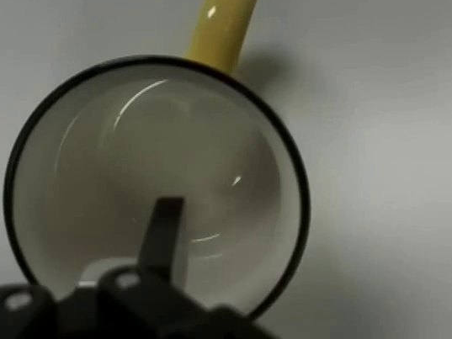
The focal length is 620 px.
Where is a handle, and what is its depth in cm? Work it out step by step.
Location: (226, 12)
Opposite edges: (200, 11), (247, 26)
Size in the image = √((247 − 200)² + (26 − 11)²) = 49 px
True size ≈ 1.6 cm
Depth = focal length × true size ÷ size in the image = 620 × 1.6 ÷ 49 = 20.2 cm
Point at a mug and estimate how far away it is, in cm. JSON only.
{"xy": [151, 129], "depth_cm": 23.9}
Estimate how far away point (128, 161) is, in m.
0.239
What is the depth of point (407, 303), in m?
0.273
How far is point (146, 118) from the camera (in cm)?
23.7
